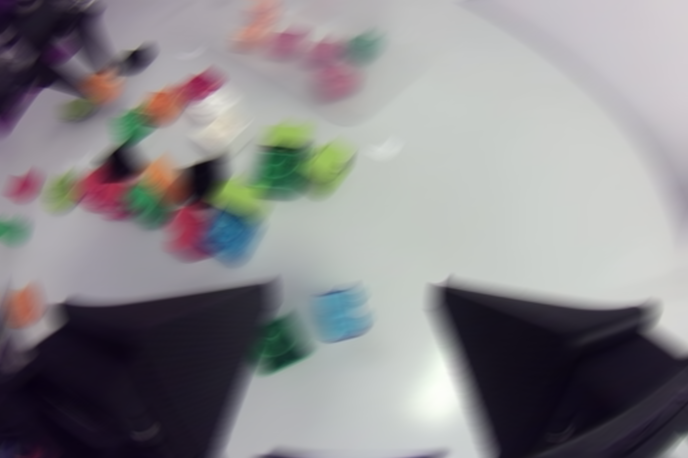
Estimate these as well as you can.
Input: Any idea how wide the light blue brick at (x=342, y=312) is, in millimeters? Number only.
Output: 23
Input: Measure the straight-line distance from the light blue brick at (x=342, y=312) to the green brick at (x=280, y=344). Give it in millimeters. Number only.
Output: 48
